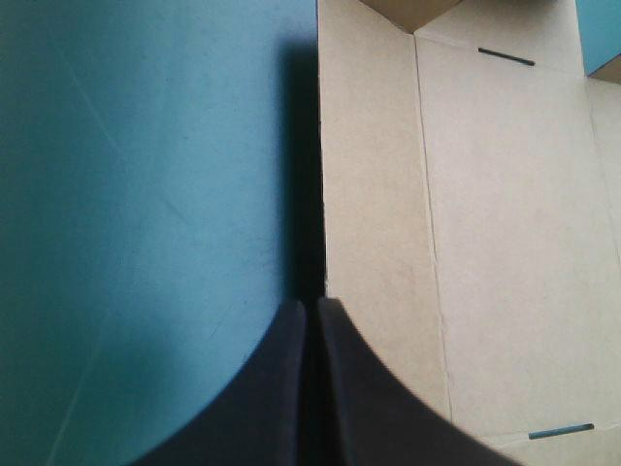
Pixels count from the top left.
Say whether the box at pixel (x=485, y=223) is less than 0.2 metres from the pincer tips. Answer: no
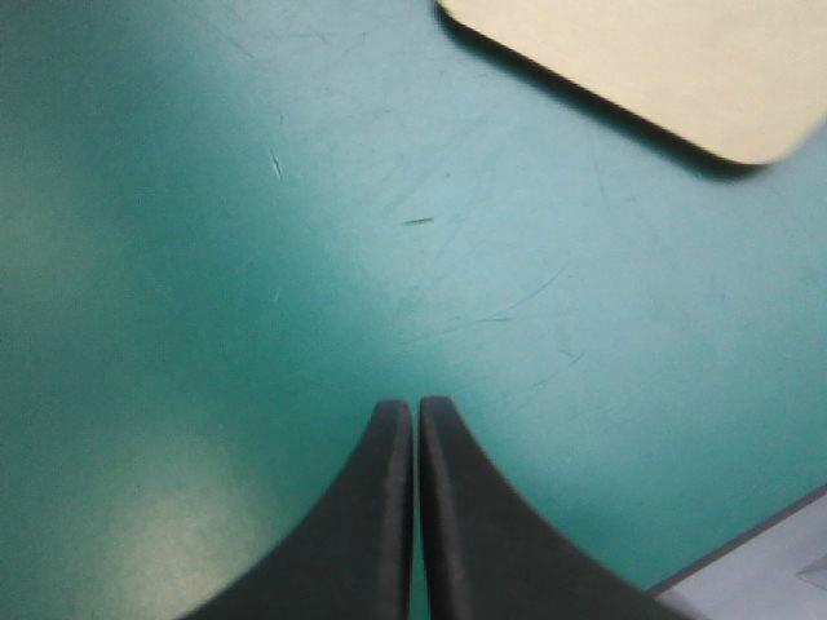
Say whether the box at pixel (x=672, y=78) is less than 0.2 metres from the pincer tips. Answer: yes
